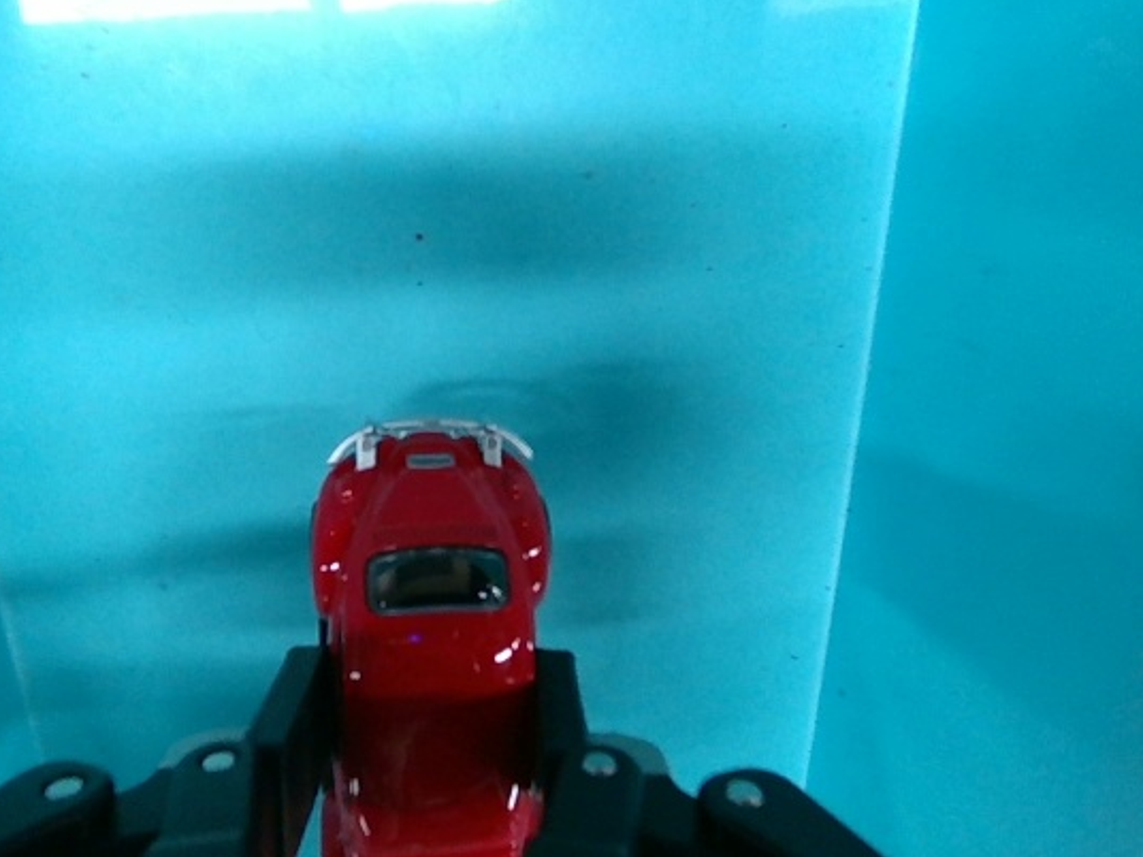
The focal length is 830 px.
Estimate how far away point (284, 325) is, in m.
0.188
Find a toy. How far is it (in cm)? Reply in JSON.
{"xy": [429, 512], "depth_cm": 15.4}
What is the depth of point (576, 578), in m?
0.217
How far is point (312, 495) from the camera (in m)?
0.202
